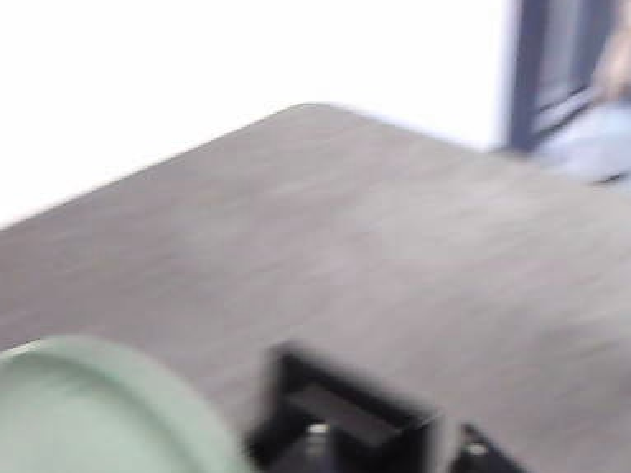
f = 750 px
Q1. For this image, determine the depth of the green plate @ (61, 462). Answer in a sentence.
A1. That's 0.343 m.

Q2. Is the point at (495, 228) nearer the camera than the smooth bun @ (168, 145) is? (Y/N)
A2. I can't answer that: there isn't a smooth bun in the photo.

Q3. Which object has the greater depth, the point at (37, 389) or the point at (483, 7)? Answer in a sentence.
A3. It would be the point at (483, 7).

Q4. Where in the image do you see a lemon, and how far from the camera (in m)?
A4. I don't see the lemon anywhere in the frame.

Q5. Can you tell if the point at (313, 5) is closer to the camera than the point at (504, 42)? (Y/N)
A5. Y

